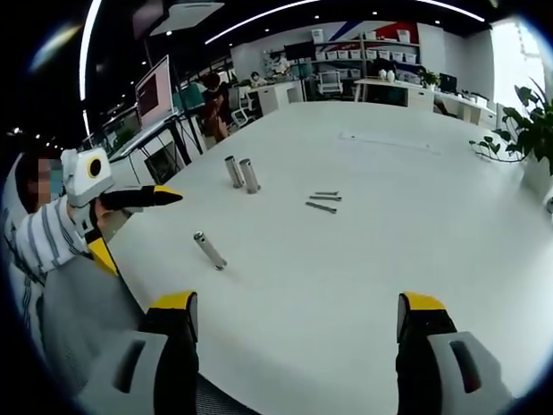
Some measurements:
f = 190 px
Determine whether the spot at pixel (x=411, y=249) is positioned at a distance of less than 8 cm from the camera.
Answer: no
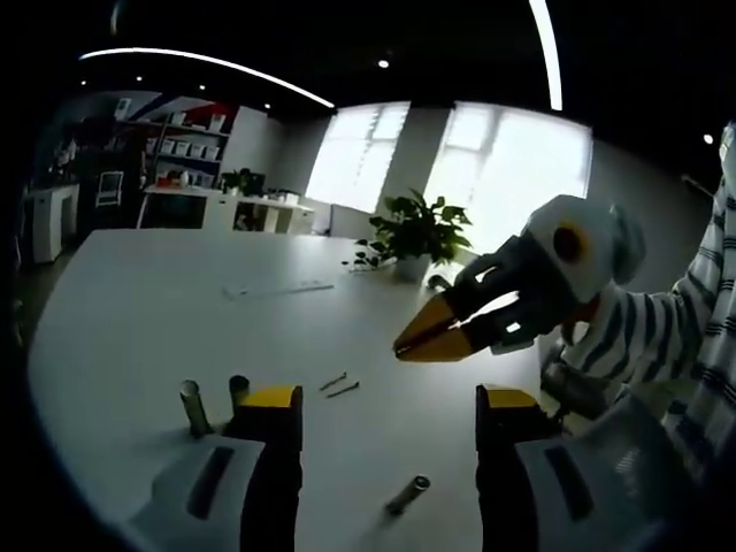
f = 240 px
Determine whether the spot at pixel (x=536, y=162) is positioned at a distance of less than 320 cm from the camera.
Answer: yes
